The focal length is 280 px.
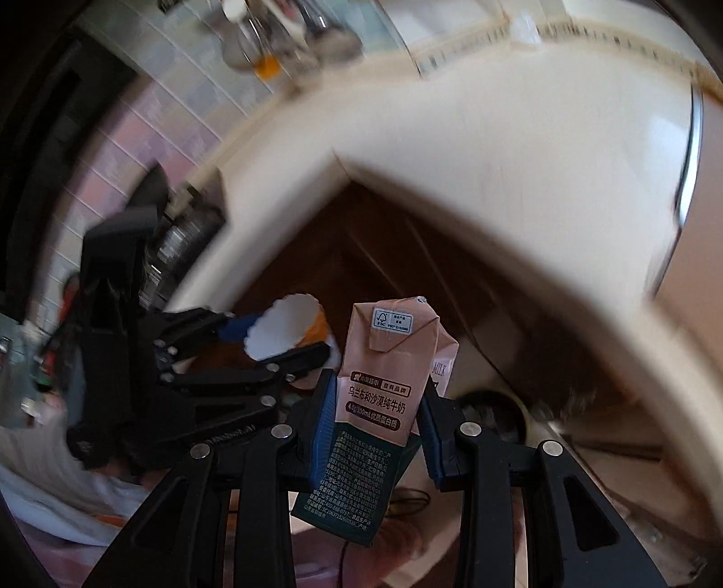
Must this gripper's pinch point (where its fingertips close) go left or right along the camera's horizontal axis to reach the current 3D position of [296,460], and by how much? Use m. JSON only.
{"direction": "left", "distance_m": 0.022}

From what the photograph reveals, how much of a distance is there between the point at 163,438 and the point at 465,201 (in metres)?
0.202

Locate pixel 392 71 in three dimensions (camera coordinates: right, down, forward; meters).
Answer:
(0.028, -0.344, 0.298)

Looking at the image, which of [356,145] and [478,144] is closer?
[478,144]

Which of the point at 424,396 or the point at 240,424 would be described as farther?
the point at 240,424

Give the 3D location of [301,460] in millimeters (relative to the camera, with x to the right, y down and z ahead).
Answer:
(-20, 42, 67)

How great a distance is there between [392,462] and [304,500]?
0.038 meters

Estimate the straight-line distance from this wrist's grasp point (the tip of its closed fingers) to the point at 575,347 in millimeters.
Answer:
125

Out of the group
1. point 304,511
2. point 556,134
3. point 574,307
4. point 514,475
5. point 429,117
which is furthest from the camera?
point 429,117

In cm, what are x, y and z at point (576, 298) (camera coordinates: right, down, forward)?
(9.3, -0.4, 10.3)

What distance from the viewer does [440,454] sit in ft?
0.229

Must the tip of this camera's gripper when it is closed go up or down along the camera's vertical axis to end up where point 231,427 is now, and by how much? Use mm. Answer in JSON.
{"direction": "down", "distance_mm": 22}

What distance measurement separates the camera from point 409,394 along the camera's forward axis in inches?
3.89

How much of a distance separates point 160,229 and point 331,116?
37.2 centimetres

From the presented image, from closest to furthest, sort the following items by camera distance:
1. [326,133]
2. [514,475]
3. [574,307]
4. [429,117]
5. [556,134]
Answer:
1. [514,475]
2. [574,307]
3. [556,134]
4. [429,117]
5. [326,133]

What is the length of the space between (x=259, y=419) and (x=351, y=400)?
58 mm

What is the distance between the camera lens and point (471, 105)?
0.182 m

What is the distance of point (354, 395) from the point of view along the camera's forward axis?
0.106 m

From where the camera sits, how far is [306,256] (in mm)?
360

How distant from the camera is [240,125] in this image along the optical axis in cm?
62.3

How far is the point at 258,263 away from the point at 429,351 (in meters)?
0.281

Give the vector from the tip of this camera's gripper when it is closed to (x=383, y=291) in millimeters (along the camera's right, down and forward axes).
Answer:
(18, -65, 381)

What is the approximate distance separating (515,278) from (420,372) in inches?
3.60

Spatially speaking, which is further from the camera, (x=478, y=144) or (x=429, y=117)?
(x=429, y=117)

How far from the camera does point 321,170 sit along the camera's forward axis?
27.9 centimetres

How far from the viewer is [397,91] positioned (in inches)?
9.98

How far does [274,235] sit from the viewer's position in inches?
12.04
